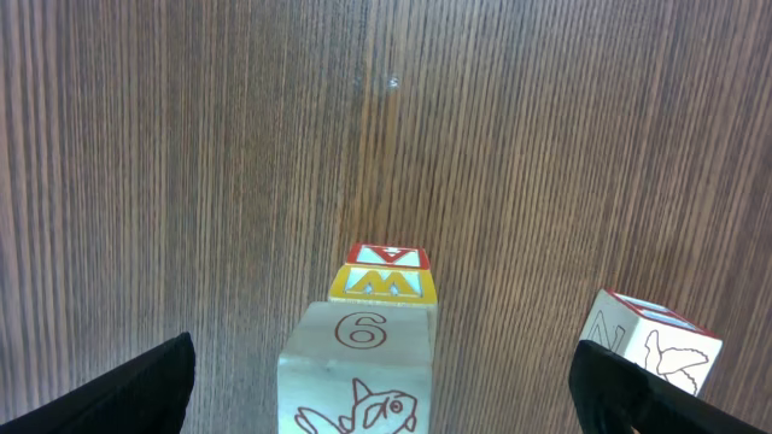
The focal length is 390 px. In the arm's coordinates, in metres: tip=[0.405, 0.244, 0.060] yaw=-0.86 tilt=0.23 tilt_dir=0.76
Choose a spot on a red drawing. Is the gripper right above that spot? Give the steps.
Red drawing: at (360, 335)
Going straight down, the gripper lands at: (381, 359)
Offset right in the picture ≈ -0.004 m
Offset up in the picture ≈ 0.009 m
Picture right, in the arm's axes = (cos(yaw), sin(yaw)) = (cos(-0.86), sin(-0.86)) = (0.652, -0.758)
Picture up, in the arm's axes = (-sin(yaw), cos(yaw)) = (0.758, 0.652)
Move = offset right × picture right + offset up × picture up = -0.004 × (0.652, -0.758) + 0.009 × (0.758, 0.652) = (0.004, 0.009) m
Target = tip + move = (0.405, 0.244) + (0.004, 0.009) = (0.409, 0.253) m
Distance to move = √(0.004² + 0.009²) = 0.010 m
Lined up (within 0.02 m)? 0.010 < 0.02, so yes
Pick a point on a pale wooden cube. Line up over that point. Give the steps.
Pale wooden cube: at (355, 359)
Going straight down, the gripper lands at: (381, 359)
Offset right in the picture ≈ -0.005 m
Offset up in the picture ≈ 0.010 m
Picture right, in the arm's axes = (cos(yaw), sin(yaw)) = (cos(-0.86), sin(-0.86)) = (0.652, -0.758)
Picture up, in the arm's axes = (-sin(yaw), cos(yaw)) = (0.758, 0.652)
Move = offset right × picture right + offset up × picture up = -0.005 × (0.652, -0.758) + 0.010 × (0.758, 0.652) = (0.004, 0.010) m
Target = tip + move = (0.405, 0.244) + (0.004, 0.010) = (0.409, 0.254) m
Distance to move = √(0.004² + 0.010²) = 0.011 m
Lined up to begin with (within 0.02 m)? 0.011 < 0.02, so yes
